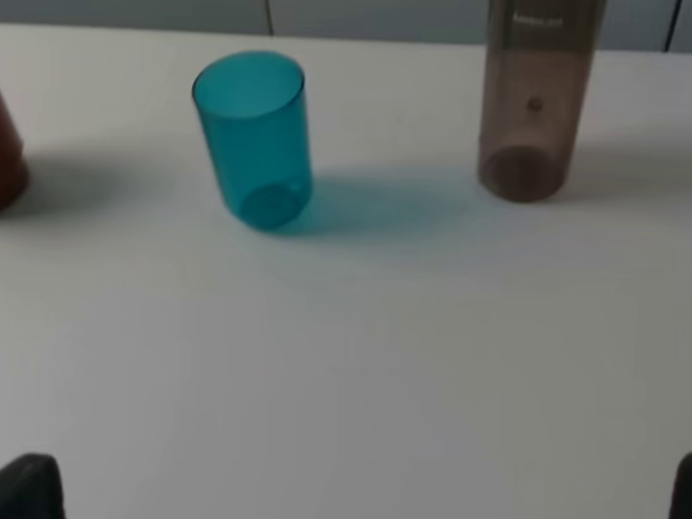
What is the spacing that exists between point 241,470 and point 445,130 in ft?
0.976

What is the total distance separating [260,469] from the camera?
0.400 m

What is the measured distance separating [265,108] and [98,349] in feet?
0.611

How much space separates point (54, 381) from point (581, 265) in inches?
12.56

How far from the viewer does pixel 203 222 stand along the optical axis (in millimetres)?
525

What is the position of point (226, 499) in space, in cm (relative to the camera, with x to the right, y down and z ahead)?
(-6.0, 12.0, 39.0)

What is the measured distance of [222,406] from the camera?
42.6cm

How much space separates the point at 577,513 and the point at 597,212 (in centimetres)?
21.1

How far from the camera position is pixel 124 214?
0.535 meters

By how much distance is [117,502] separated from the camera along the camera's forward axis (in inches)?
15.46

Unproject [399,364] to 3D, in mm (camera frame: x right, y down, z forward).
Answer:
(30, 59, 438)

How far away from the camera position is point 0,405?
0.436m

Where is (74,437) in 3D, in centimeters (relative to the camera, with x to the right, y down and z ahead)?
(-14.5, 9.6, 41.9)

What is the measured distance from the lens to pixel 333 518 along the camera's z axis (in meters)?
0.380

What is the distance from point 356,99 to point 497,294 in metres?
0.214

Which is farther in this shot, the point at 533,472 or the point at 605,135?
the point at 605,135

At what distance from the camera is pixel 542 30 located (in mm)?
434

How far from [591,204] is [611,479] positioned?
19.7 centimetres

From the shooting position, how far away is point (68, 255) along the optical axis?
1.680 feet

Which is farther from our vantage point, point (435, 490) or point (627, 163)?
point (627, 163)
